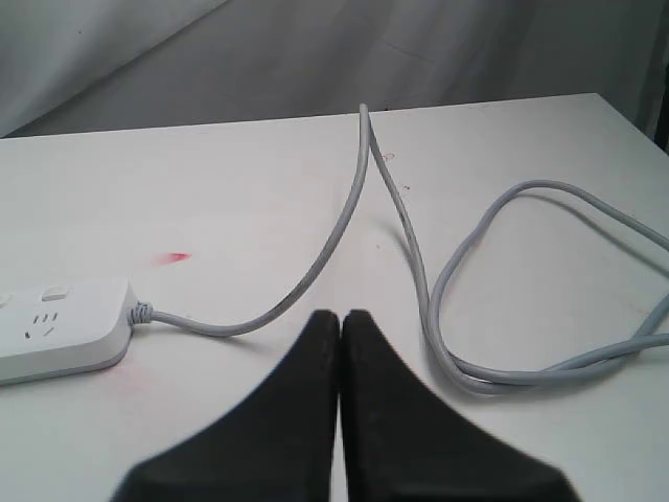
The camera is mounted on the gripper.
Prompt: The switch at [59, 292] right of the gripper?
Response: No

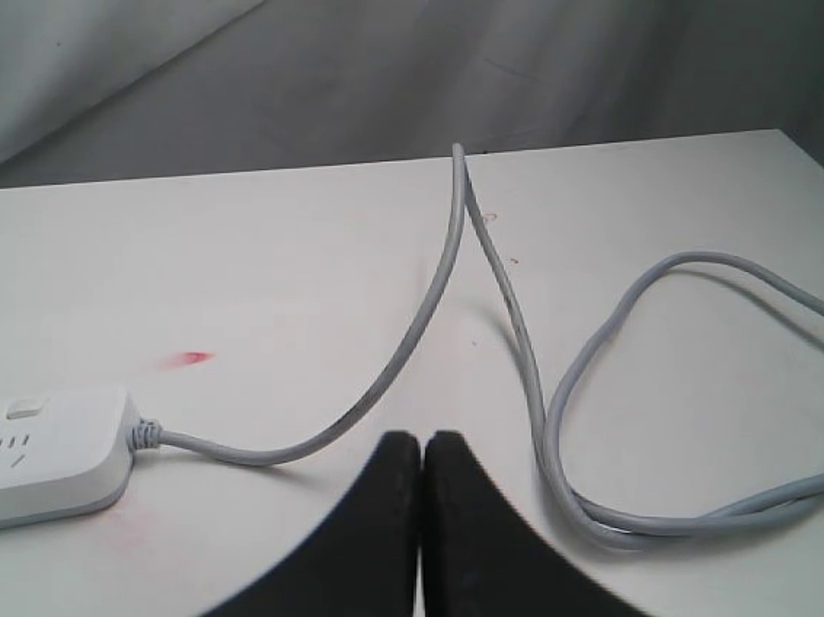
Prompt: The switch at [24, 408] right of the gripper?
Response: No

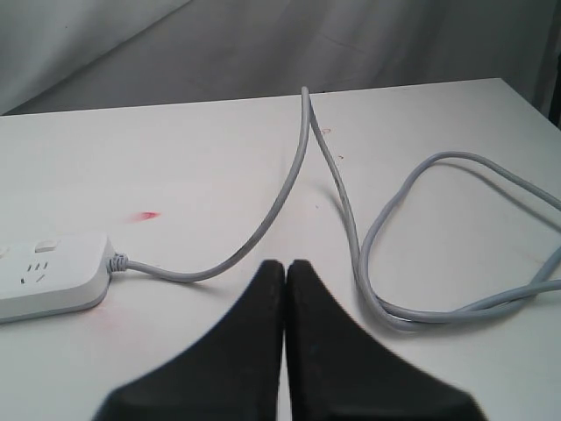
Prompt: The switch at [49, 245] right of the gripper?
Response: No

